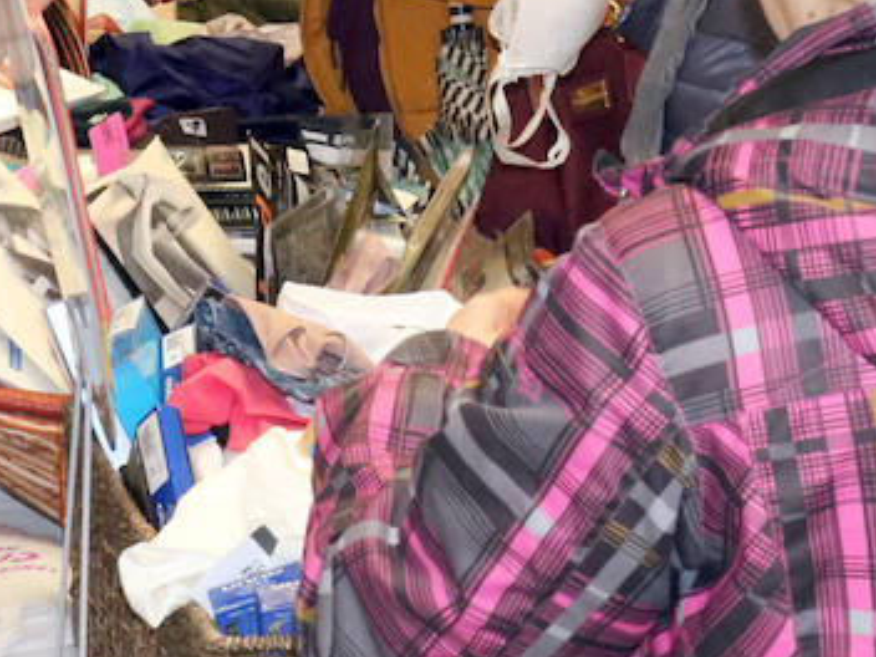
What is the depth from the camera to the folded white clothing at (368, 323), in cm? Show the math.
Opposite edges: (276, 300), (458, 309)
Real size across the line of sight ≈ 14.0 cm
Apparent size = sqrt((458 - 276)^2 + (309 - 300)^2) = 182 px
Focal length ≈ 2440 px
Distance from the camera = focal length * real size / apparent size = 2440 * 14.0 / 182 = 187.7 cm
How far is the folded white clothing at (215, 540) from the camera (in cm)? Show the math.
Opposite edges: (120, 586), (313, 471)
Real size across the line of sight ≈ 14.4 cm
Apparent size = sqrt((313 - 120)^2 + (586 - 471)^2) = 225 px
Distance from the camera = focal length * real size / apparent size = 2440 * 14.4 / 225 = 156.2 cm
